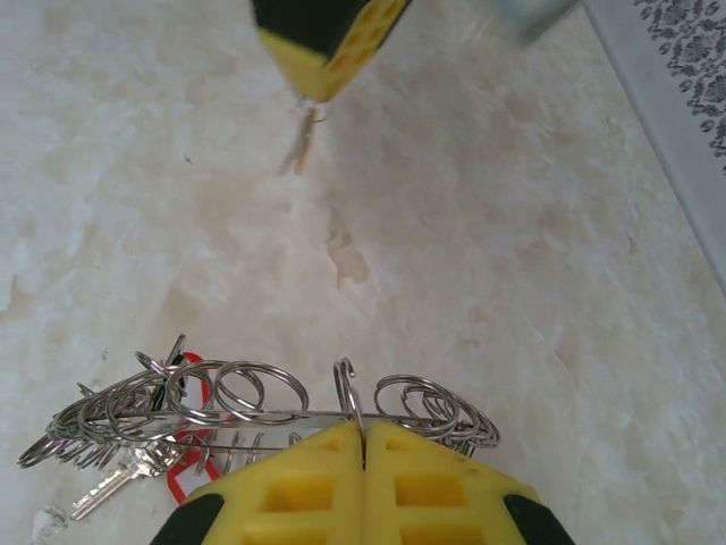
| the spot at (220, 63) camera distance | 33.9 cm. |
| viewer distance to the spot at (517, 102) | 46.4 cm. |
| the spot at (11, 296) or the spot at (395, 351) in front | The spot at (11, 296). |
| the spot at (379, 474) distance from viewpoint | 6.9 cm. |
